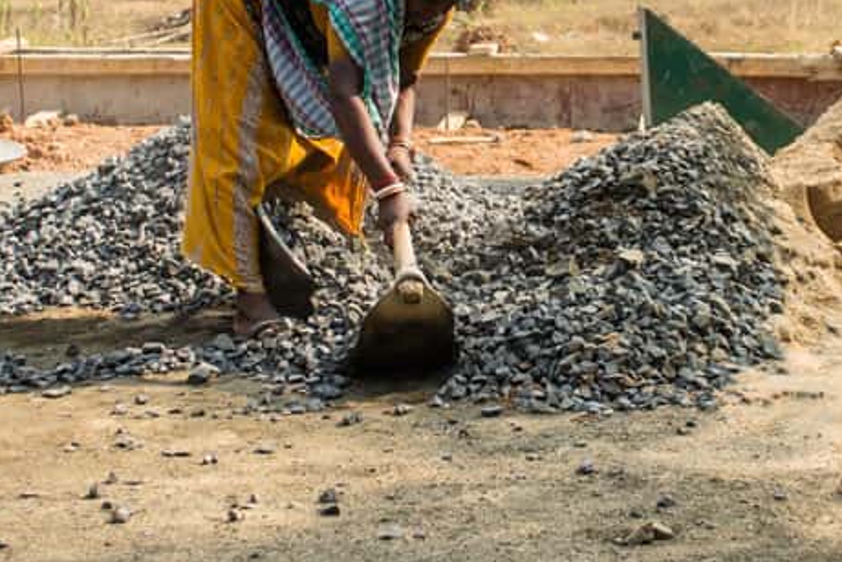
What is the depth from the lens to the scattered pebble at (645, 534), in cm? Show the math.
Opposite edges: (615, 540), (673, 529)
Physical span across the line of sight ≈ 9.7 cm
Apparent span = √((673 - 615)² + (540 - 529)²) = 59 px
Focal length ≈ 1700 px
Depth = focal length × physical span / apparent span = 1700 × 9.7 / 59 = 279.5 cm
